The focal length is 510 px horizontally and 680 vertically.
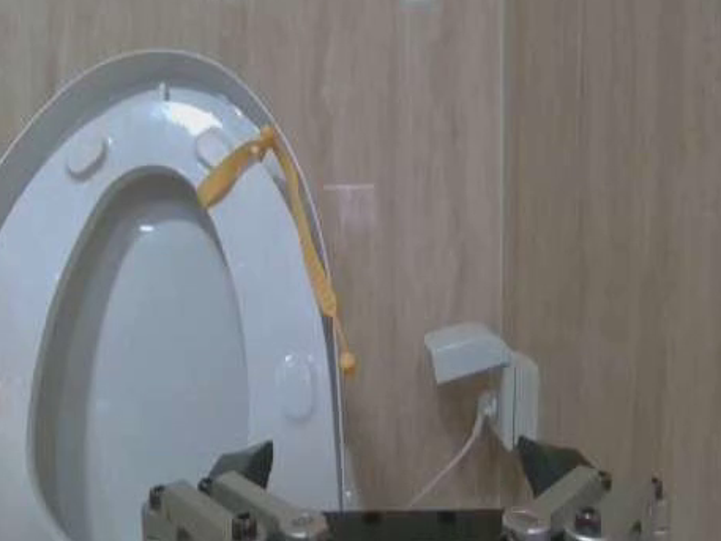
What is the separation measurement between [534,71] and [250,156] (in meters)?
0.40

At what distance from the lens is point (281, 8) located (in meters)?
0.73

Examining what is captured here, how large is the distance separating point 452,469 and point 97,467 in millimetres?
471

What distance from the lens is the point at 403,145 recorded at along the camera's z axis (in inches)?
29.09

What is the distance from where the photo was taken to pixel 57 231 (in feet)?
1.44

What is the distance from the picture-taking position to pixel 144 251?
46.4 cm

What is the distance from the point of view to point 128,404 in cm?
45.4

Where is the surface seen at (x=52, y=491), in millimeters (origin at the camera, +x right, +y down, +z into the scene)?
(-256, 138, 426)

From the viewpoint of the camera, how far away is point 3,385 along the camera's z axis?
0.41m

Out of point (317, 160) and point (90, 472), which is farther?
point (317, 160)

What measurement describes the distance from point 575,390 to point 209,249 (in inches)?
15.58

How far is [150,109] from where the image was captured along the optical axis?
0.46m

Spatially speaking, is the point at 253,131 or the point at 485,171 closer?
the point at 253,131

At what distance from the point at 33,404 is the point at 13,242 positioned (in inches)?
4.06

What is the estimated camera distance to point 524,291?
67.4cm

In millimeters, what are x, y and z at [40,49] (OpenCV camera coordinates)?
(-428, -221, 704)

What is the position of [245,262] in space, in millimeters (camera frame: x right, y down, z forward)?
(-98, -5, 441)

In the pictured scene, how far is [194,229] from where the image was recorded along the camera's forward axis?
467mm

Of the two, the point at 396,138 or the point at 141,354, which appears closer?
the point at 141,354

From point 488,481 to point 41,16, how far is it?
2.567 feet

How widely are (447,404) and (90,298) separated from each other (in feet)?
1.57
